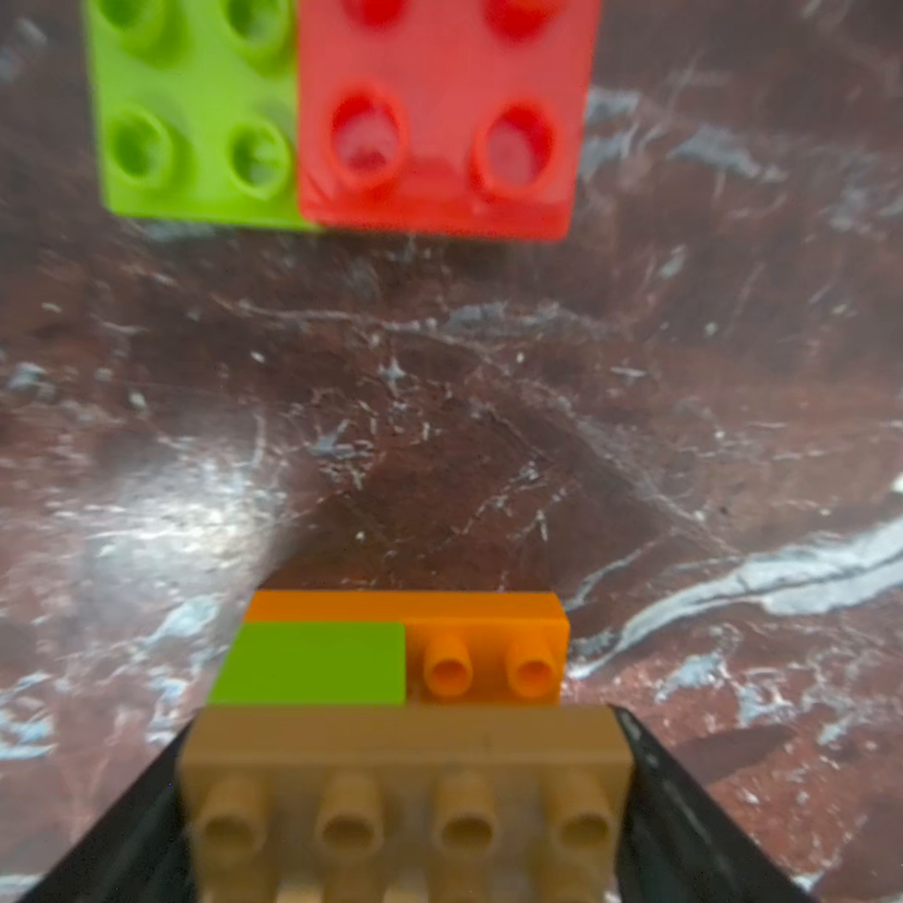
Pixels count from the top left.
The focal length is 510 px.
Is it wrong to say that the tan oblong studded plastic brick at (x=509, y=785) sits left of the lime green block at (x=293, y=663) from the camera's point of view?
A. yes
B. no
A. yes
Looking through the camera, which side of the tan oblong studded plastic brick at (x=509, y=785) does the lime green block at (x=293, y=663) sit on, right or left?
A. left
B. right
A. left
